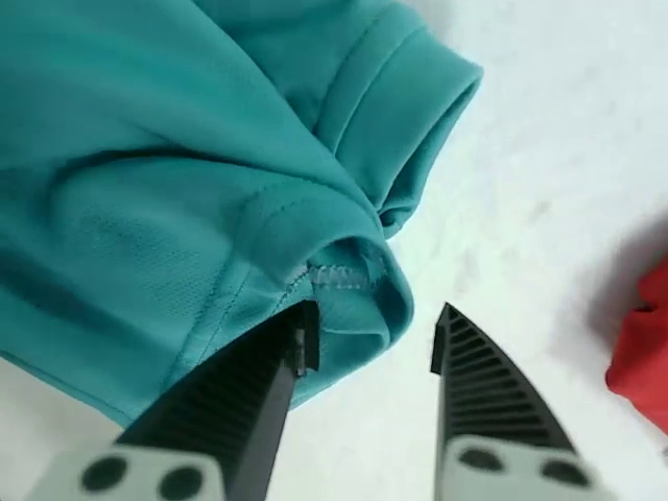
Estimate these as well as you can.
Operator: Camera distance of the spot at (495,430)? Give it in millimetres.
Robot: 82 mm
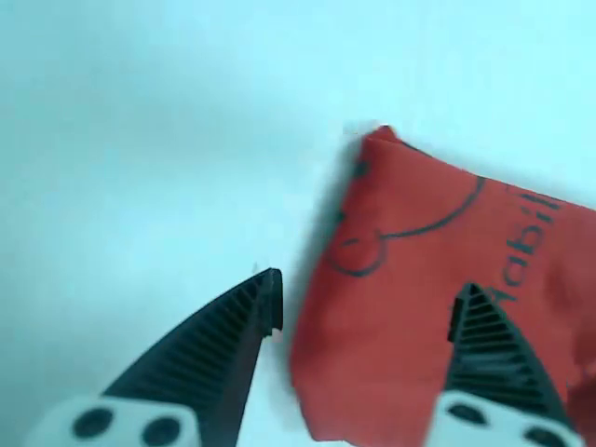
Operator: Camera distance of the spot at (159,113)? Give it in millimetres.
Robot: 191 mm
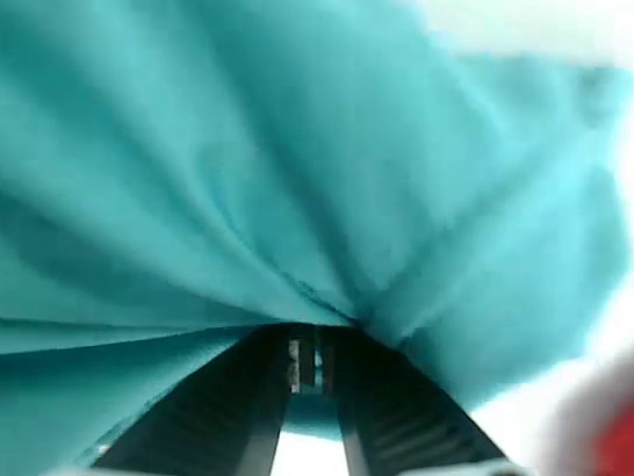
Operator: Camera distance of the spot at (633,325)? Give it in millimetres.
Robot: 121 mm
